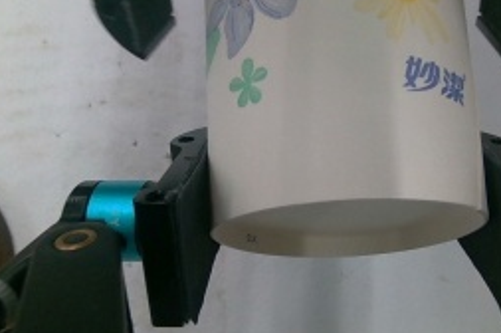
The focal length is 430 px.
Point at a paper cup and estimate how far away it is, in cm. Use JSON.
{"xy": [347, 159], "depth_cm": 6.1}
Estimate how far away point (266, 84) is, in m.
0.066
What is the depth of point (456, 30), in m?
0.072
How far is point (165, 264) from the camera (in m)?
0.068
